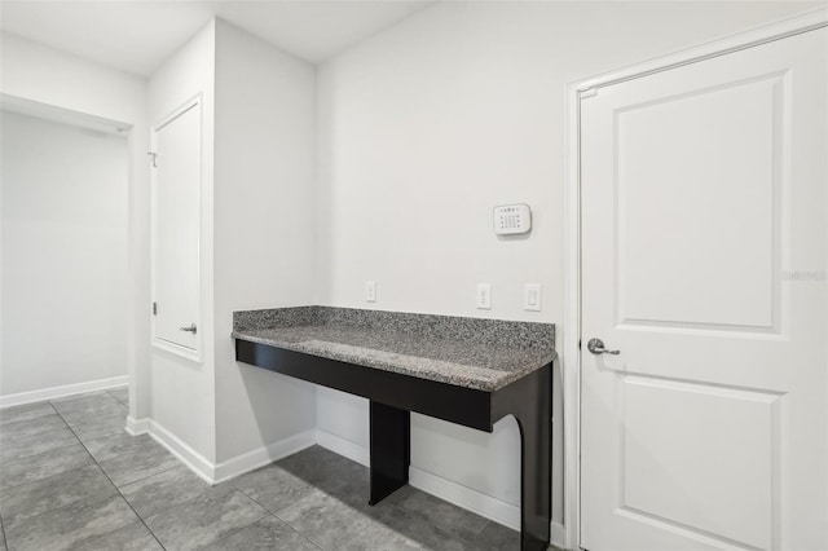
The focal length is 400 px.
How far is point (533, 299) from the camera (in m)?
1.815
